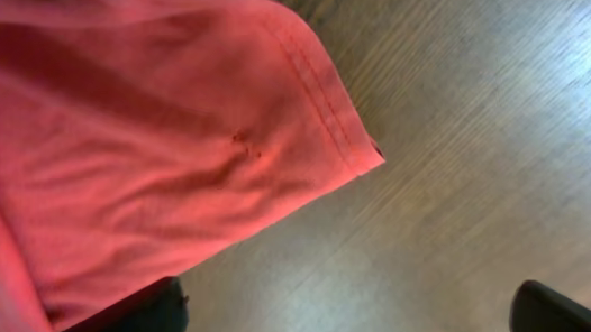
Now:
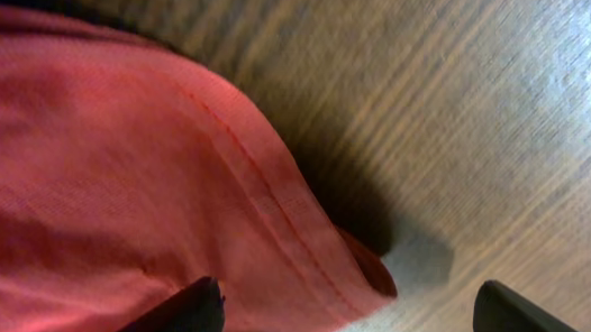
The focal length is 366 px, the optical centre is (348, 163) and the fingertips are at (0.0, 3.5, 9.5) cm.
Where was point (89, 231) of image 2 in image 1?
[207, 109]
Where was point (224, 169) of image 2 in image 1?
[296, 75]
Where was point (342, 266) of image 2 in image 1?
[358, 132]
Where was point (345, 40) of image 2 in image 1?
[368, 8]
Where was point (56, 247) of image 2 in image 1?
[188, 119]
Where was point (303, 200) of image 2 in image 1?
[341, 93]
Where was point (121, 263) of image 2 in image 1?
[221, 133]
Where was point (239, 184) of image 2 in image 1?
[304, 82]
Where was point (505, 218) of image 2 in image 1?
[449, 121]
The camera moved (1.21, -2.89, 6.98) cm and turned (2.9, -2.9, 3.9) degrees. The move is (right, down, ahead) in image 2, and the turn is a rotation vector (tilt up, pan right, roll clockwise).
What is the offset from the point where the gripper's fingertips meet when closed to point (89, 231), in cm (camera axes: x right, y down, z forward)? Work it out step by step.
In image 1: (207, 109)
Lens distortion: small
With the camera's turn undone = (207, 109) rotated by (-2.9, 2.9, -3.9) degrees = (226, 137)
Parallax in x = 226 − 89 = 137 px
Pixels from centre = 226 − 348 = -122 px
Depth = (focal length × move right − pixels from centre × move ahead) / parallax = (366 × 1.21 − (-122) × 6.98) / 137 = (442.86 − (-851.56)) / 137 = 1294.42 / 137 = 9.4 cm
Right of the camera = (x − centre x) × depth / focal length = (89 − 348) × 9.4 / 366 = -6.7 cm
Down from the camera = (y − centre y) × depth / focal length = (231 − 163) × 9.4 / 366 = 1.7 cm
From the fingertips = (right, down, depth) − fingertips = (-6.7, 1.7, 9.4) − (0.0, 3.5, 9.5) = (-6.7, -1.8, -0.1) cm
Would the fingertips close on that exact spot? no
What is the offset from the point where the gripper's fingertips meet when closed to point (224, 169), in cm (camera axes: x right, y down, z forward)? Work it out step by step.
In image 1: (296, 75)
Lens distortion: small
With the camera's turn undone = (296, 75) rotated by (-2.9, 2.9, -3.9) degrees = (310, 98)
Parallax in x = 310 − 224 = 86 px
Pixels from centre = 310 − 348 = -38 px
Depth = (focal length × move right − pixels from centre × move ahead) / parallax = (366 × 1.21 − (-38) × 6.98) / 86 = (442.86 − (-265.24)) / 86 = 708.1 / 86 = 8.2 cm
Right of the camera = (x − centre x) × depth / focal length = (224 − 348) × 8.2 / 366 = -2.8 cm
Down from the camera = (y − centre y) × depth / focal length = (169 − 163) × 8.2 / 366 = 0.1 cm
From the fingertips = (right, down, depth) − fingertips = (-2.8, 0.1, 8.2) − (0.0, 3.5, 9.5) = (-2.8, -3.4, -1.3) cm
Would the fingertips close on that exact spot? no
